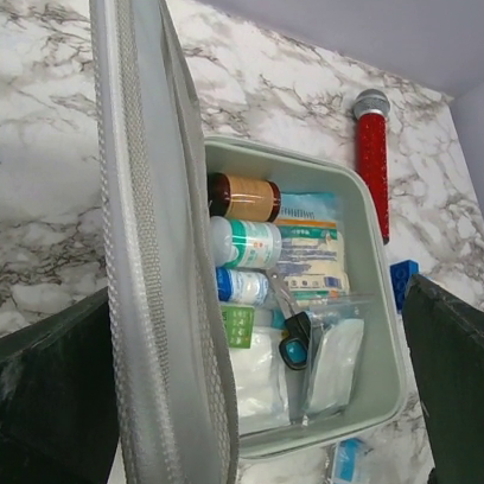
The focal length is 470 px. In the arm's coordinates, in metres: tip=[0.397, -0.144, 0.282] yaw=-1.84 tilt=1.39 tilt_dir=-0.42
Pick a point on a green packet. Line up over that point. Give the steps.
Green packet: at (236, 317)
Where the gripper would land: (57, 377)
Gap right in the image ≈ 0.123 m
Gap up in the image ≈ 0.056 m
Image right, in the arm's axes = (cos(yaw), sin(yaw)) = (cos(-1.84), sin(-1.84)) = (-0.266, -0.964)
Image up, in the arm's axes = (-sin(yaw), cos(yaw)) = (0.964, -0.266)
Move = gap right * image right + gap up * image up = 0.123 * (-0.266, -0.964) + 0.056 * (0.964, -0.266) = (0.021, -0.133) m
Target = tip + move = (0.397, -0.144) + (0.021, -0.133) = (0.418, -0.277) m
Length of the move = sqrt(0.021^2 + (-0.133)^2) = 0.135 m
Lined up to begin with (within 0.02 m)? 0.135 >= 0.02, so no
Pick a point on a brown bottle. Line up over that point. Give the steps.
Brown bottle: at (236, 198)
Where the gripper would land: (57, 377)
Gap right in the image ≈ 0.108 m
Gap up in the image ≈ 0.160 m
Image right, in the arm's axes = (cos(yaw), sin(yaw)) = (cos(-1.84), sin(-1.84)) = (-0.266, -0.964)
Image up, in the arm's axes = (-sin(yaw), cos(yaw)) = (0.964, -0.266)
Move = gap right * image right + gap up * image up = 0.108 * (-0.266, -0.964) + 0.160 * (0.964, -0.266) = (0.126, -0.147) m
Target = tip + move = (0.397, -0.144) + (0.126, -0.147) = (0.523, -0.291) m
Length of the move = sqrt(0.126^2 + (-0.147)^2) = 0.194 m
Lined up to begin with (within 0.02 m)? 0.194 >= 0.02, so no
